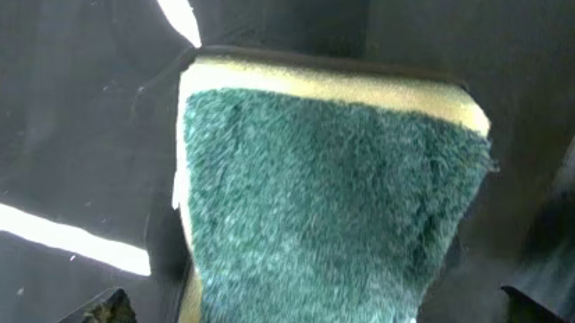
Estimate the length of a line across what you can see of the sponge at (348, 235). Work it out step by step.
Real size: about 4.7 cm
Endpoints: (184, 227), (451, 241)
Apparent size = sqrt((451 - 184)^2 + (241 - 227)^2) = 267 px
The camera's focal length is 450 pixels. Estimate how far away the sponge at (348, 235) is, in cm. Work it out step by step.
Depth = focal length * real size / apparent size = 450 * 4.7 / 267 = 7.9 cm
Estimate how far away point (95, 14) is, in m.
0.09
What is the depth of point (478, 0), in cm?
9.3
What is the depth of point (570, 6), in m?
0.09
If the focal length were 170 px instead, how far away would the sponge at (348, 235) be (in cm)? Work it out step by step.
Depth = focal length * real size / apparent size = 170 * 4.7 / 267 = 3.0 cm
